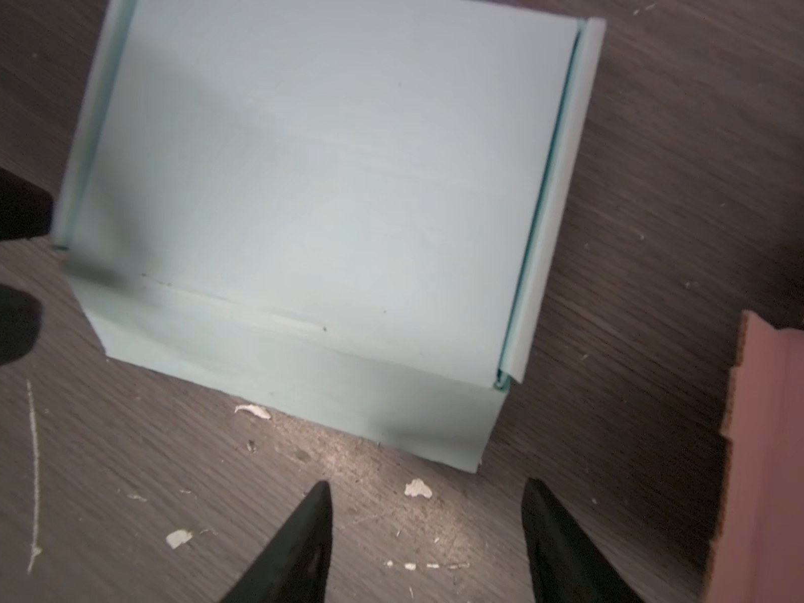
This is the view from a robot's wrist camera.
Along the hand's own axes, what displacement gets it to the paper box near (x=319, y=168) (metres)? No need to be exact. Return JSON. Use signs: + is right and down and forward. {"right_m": -0.03, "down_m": -0.08, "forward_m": 0.05}
